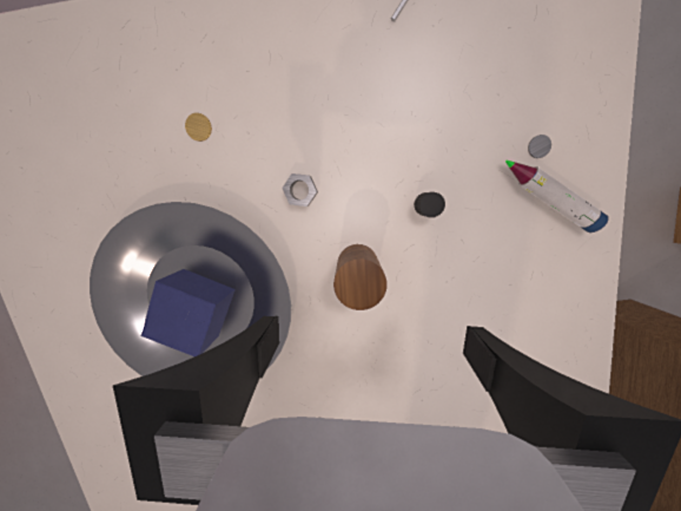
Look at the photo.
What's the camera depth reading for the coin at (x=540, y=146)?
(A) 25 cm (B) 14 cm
A
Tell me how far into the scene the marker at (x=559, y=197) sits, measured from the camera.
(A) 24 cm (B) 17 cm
A
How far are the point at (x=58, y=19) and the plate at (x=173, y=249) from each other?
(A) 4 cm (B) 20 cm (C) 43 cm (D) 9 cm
B
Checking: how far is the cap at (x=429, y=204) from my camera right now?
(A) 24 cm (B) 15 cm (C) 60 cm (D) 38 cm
A
